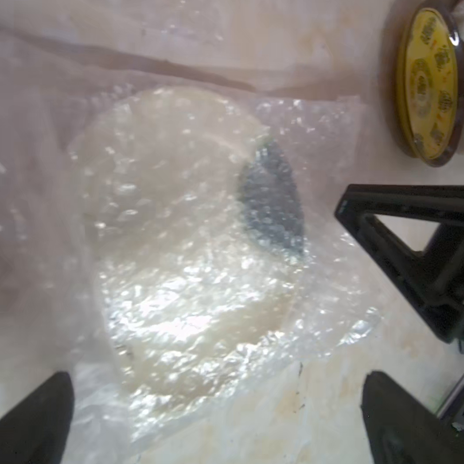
[request] Could you estimate how far the cream plate at column 178, row 252 is from the fingertips of the gripper?
[reply] around 0.079m
